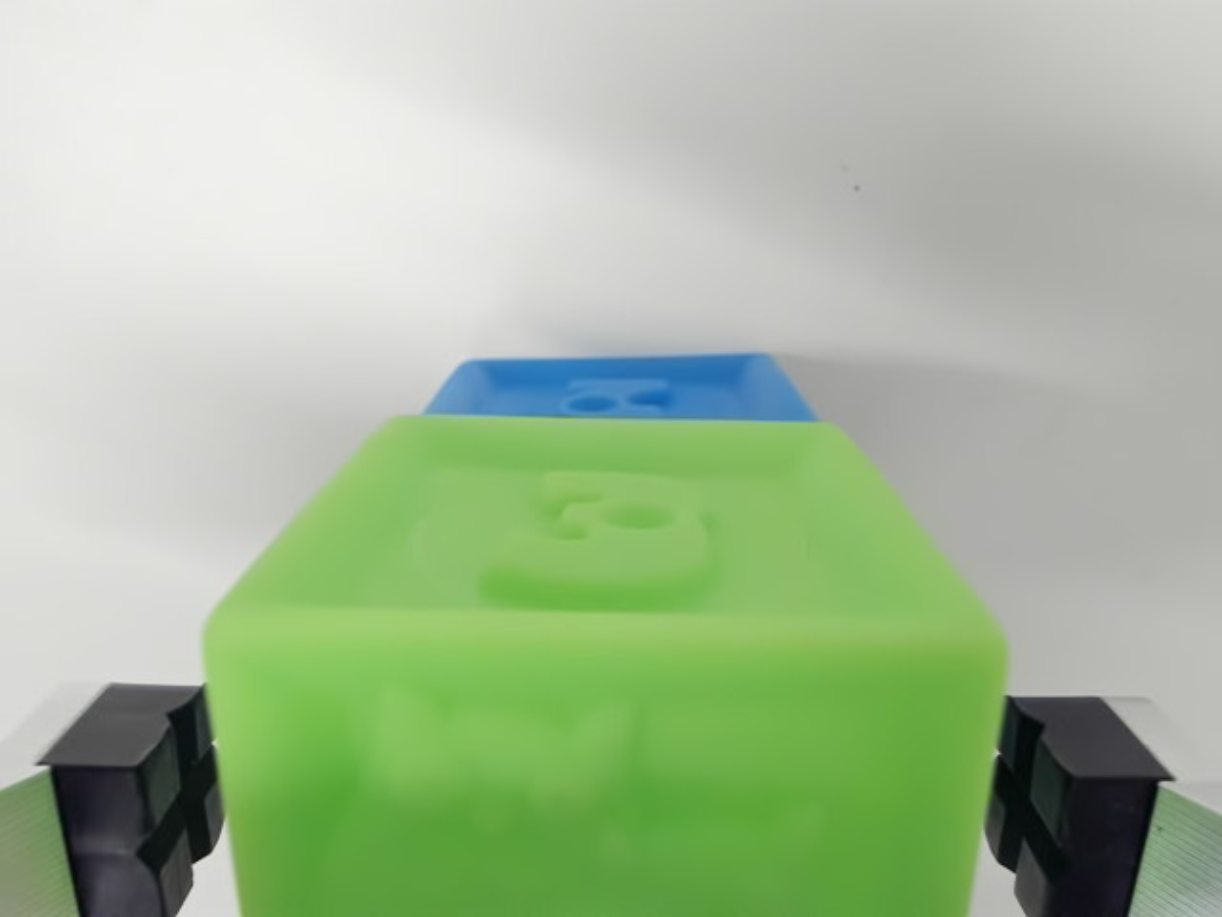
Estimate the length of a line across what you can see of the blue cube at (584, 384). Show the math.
True size ≈ 5.4 cm
Endpoints: (446, 382), (795, 388)
Apparent size = √((795 - 446)² + (388 - 382)²) = 349 px
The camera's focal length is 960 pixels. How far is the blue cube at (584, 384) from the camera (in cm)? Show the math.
Distance from the camera = focal length × true size / apparent size = 960 × 5.4 / 349 = 14.9 cm
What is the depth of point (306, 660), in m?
0.066
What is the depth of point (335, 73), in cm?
15.5
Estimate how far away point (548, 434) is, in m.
0.102
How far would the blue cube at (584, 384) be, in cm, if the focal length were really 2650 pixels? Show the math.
Distance from the camera = focal length × true size / apparent size = 2650 × 5.4 / 349 = 41.0 cm
